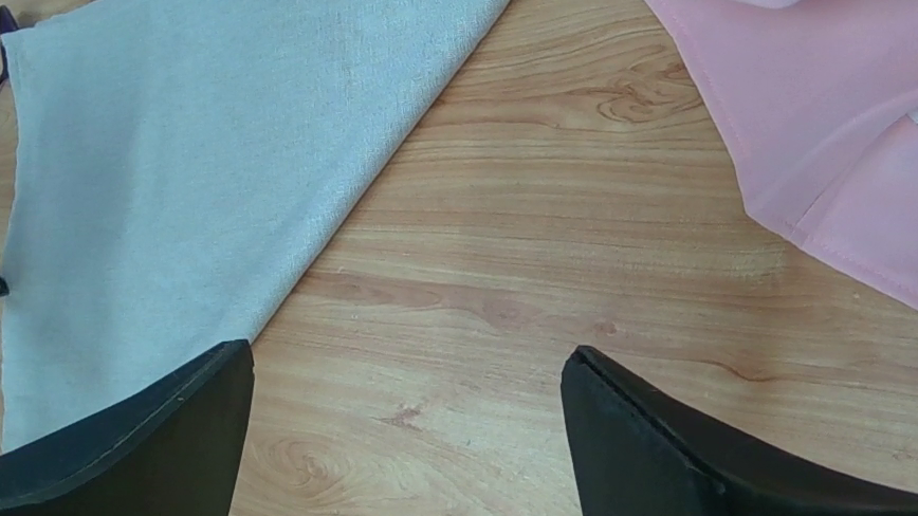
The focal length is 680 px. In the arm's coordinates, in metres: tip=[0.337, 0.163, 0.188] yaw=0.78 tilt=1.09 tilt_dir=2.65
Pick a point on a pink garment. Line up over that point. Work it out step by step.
Pink garment: pixel (849, 10)
Spot straight below the gripper: (606, 361)
Gap right in the picture: about 0.099 m
Gap up in the picture: about 0.121 m
Picture right, in the arm's axes = (cos(yaw), sin(yaw)) = (cos(0.78), sin(0.78)) = (0.711, 0.703)
Picture up, in the arm's axes = (-sin(yaw), cos(yaw)) = (-0.703, 0.711)
Move = gap right * picture right + gap up * picture up = 0.099 * (0.711, 0.703) + 0.121 * (-0.703, 0.711) = (-0.015, 0.156) m
Target = tip + move = (0.337, 0.163) + (-0.015, 0.156) = (0.322, 0.319) m
Length of the move = sqrt((-0.015)^2 + 0.156^2) = 0.157 m
Lined up before moving (within 0.02 m)? 0.157 >= 0.02, so no
